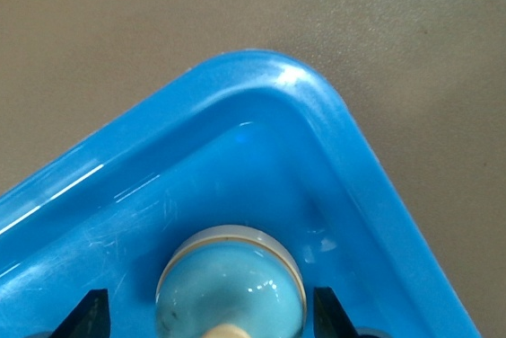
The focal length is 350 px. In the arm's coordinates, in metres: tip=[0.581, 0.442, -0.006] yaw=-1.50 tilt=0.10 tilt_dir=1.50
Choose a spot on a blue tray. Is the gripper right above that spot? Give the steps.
Blue tray: pixel (248, 141)
Spot straight below the gripper: (210, 294)
Gap right in the picture ≈ 0.018 m
Gap up in the picture ≈ 0.072 m
Picture right, in the arm's axes = (cos(yaw), sin(yaw)) = (cos(-1.50), sin(-1.50)) = (0.071, -0.997)
Picture up, in the arm's axes = (-sin(yaw), cos(yaw)) = (0.997, 0.071)
Move = gap right × picture right + gap up × picture up = 0.018 × (0.071, -0.997) + 0.072 × (0.997, 0.071) = (0.073, -0.013) m
New position = tip + move = (0.581, 0.442) + (0.073, -0.013) = (0.654, 0.429) m
Distance to move = √(0.073² + (-0.013)²) = 0.074 m
Lined up (within 0.02 m)? 0.074 ≥ 0.02, so no
